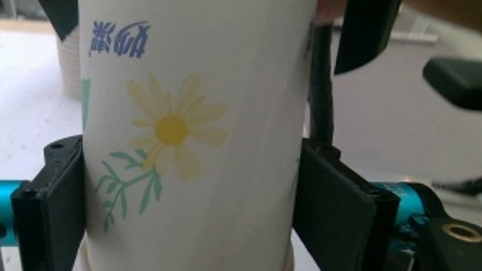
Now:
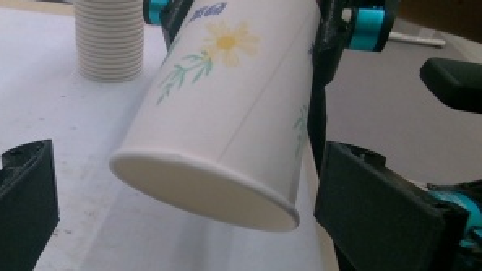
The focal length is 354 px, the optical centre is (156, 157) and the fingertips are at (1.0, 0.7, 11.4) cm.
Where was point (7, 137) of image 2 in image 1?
out of view
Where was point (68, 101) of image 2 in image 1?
[53, 125]
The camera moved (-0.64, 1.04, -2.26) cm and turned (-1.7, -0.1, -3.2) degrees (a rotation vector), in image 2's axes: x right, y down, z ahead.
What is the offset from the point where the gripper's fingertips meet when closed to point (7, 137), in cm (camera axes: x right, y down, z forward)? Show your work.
Same point in image 1: out of view, so can't triangulate
Estimated depth ≈ 28.9 cm
Right of the camera = (x - centre x) × depth / focal length = (7 - 156) × 28.9 / 354 = -12.2 cm
Down from the camera = (y - centre y) × depth / focal length = (137 - 157) × 28.9 / 354 = -1.6 cm
From the fingertips = (right, down, depth) - fingertips = (-12.2, -1.6, 28.9) - (1.0, 0.7, 11.4) = (-13.2, -2.3, 17.5) cm
Between the fingers? no
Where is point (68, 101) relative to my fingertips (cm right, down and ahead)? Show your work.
Same point in image 1: (53, 125)
Lens distortion: small, but the point shifts too little to triangulate reliably
Estimated depth ≈ 33.8 cm
Right of the camera = (x - centre x) × depth / focal length = (68 - 156) × 33.8 / 354 = -8.4 cm
Down from the camera = (y - centre y) × depth / focal length = (101 - 157) × 33.8 / 354 = -5.3 cm
From the fingertips = (right, down, depth) - fingertips = (-8.4, -5.3, 33.8) - (1.0, 0.7, 11.4) = (-9.4, -6.0, 22.4) cm
Between the fingers? no
